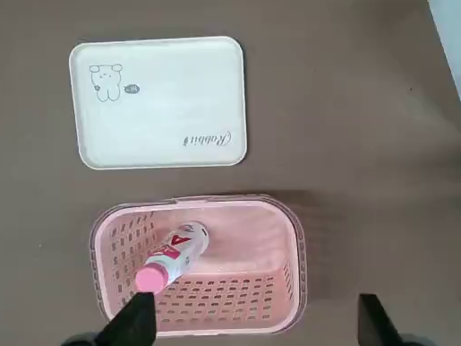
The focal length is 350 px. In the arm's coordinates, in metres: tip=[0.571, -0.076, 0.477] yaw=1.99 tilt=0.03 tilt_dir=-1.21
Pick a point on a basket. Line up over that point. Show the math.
Basket: pixel (292, 234)
Where the gripper would land: (284, 180)
Error right in the image ≈ 0.014 m
Error up in the image ≈ -0.052 m
Image right, in the arm's axes = (cos(yaw), sin(yaw)) = (cos(1.99), sin(1.99)) = (-0.407, 0.913)
Image up, in the arm's axes = (-sin(yaw), cos(yaw)) = (-0.913, -0.407)
Move = error right · image right + error up · image up = 0.014 · (-0.407, 0.913) + (-0.052) · (-0.913, -0.407) = (0.042, 0.034) m
Target = tip + move = (0.571, -0.076) + (0.042, 0.034) = (0.613, -0.042) m
Length of the move = √(0.042² + 0.034²) = 0.054 m
Lined up before moving (within 0.02 m)? 0.054 ≥ 0.02, so no
